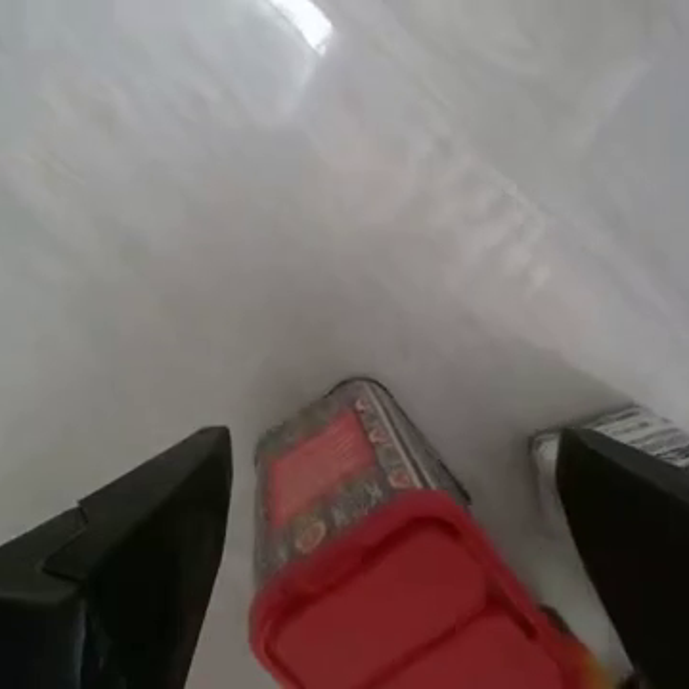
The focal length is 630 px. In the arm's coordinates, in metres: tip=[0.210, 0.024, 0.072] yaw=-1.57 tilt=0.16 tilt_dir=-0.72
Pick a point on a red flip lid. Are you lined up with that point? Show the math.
Red flip lid: pixel (372, 546)
Where the gripper would land: (346, 349)
Offset right in the image ≈ -0.006 m (as if seen from straight overhead; perspective puts the point's pixel right of the landing spot)
Offset up in the image ≈ -0.014 m
Image right, in the arm's axes = (cos(yaw), sin(yaw)) = (cos(-1.57), sin(-1.57)) = (0.001, -1.000)
Image up, in the arm's axes = (-sin(yaw), cos(yaw)) = (1.000, 0.001)
Move = offset right * image right + offset up * image up = -0.006 * (0.001, -1.000) + (-0.014) * (1.000, 0.001) = (-0.014, 0.006) m
Target = tip + move = (0.210, 0.024) + (-0.014, 0.006) = (0.196, 0.030) m
Distance to move = sqrt((-0.014)^2 + 0.006^2) = 0.015 m
Lined up (within 0.02 m)? 0.015 < 0.02, so yes
